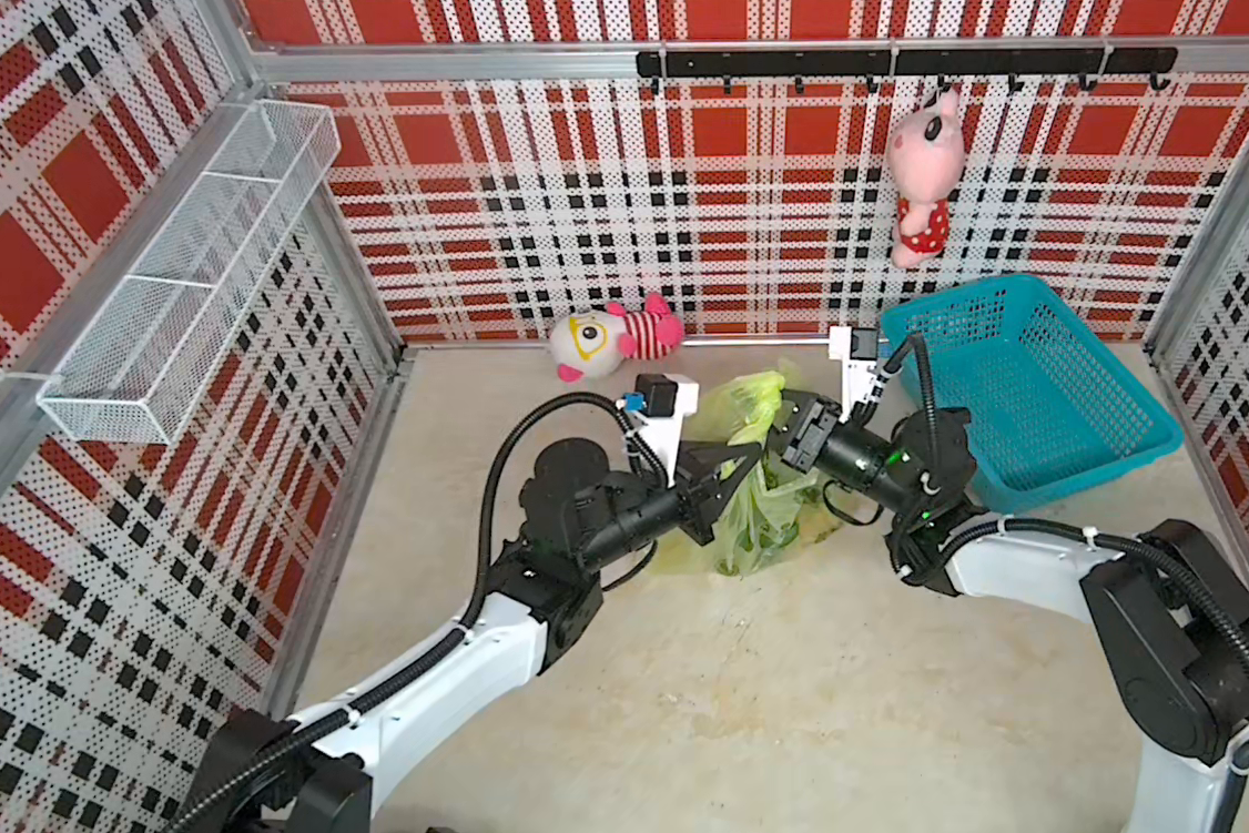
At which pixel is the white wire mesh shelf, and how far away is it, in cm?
(134, 376), 69.5 cm
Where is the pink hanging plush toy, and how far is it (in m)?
(923, 150), 0.923 m
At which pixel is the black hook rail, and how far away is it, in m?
(1011, 64), 0.894 m
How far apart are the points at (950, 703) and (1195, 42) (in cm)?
78.2
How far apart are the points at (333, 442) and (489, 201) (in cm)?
39.9
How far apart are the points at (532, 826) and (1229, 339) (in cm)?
106.3
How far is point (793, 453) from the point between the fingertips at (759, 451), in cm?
3.6
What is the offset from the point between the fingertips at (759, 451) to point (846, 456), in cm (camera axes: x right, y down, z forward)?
8.2, 0.4, -0.5
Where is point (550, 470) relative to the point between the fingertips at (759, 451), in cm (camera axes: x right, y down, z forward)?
-16.1, 0.9, -14.5
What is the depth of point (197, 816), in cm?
40.5
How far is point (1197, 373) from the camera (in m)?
1.191
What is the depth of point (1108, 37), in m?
0.907
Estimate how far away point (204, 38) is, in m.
0.865
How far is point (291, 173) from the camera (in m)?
0.824
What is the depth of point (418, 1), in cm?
87.8
